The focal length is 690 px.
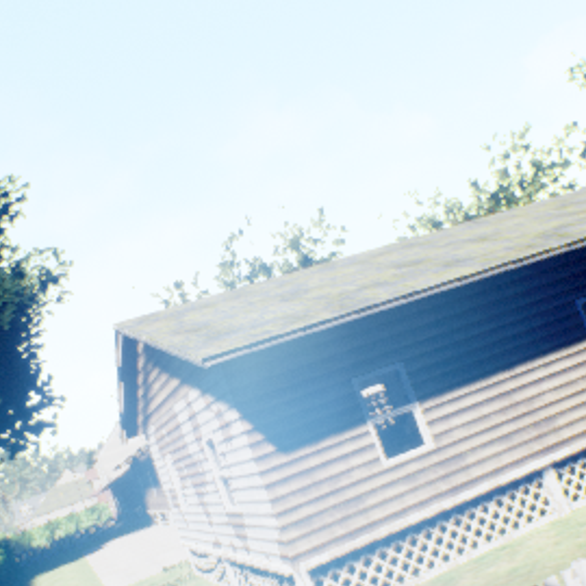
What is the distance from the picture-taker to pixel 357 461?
37.4 ft

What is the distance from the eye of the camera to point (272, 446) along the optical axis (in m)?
11.0

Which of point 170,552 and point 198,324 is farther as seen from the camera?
point 170,552

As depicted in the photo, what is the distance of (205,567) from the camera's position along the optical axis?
1804cm

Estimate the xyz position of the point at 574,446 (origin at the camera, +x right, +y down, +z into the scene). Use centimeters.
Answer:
(507, 284, 1274)

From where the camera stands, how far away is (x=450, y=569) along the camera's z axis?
11.4 meters

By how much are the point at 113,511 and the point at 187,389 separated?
64.2 m

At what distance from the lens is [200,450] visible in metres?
14.1

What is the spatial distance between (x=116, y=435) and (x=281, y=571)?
200ft

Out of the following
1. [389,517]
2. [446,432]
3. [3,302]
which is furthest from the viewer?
[3,302]

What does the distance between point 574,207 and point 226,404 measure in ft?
34.9

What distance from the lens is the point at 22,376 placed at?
41104 millimetres

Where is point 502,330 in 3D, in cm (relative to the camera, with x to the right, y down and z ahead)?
(382, 78, 1309)

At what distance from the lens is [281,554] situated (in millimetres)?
10942

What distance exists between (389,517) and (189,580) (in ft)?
32.5

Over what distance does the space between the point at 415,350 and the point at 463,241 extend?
442 cm

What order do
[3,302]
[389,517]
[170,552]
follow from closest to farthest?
[389,517]
[170,552]
[3,302]

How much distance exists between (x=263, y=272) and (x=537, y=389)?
44.4m

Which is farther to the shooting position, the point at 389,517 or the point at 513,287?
the point at 513,287

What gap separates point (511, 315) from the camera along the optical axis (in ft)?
43.5

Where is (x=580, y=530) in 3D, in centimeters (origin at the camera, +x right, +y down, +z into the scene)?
(461, 387, 1114)

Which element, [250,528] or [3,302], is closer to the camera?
[250,528]

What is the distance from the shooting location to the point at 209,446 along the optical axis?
13725 millimetres
